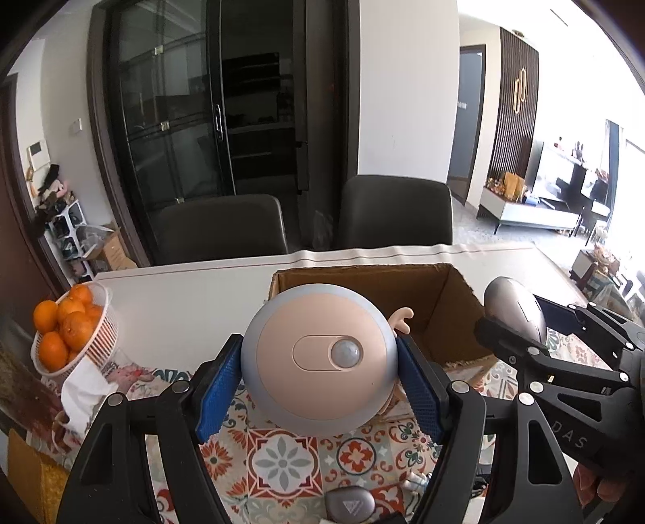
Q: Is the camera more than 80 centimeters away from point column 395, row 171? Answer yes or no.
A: Yes
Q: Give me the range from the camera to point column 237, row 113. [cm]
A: 260.4 centimeters
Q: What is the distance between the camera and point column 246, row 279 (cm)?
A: 51.7 centimeters
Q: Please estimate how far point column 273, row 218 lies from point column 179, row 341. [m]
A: 0.358 meters
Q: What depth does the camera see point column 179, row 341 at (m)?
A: 0.388 meters
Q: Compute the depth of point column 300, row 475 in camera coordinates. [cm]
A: 23.1 centimeters
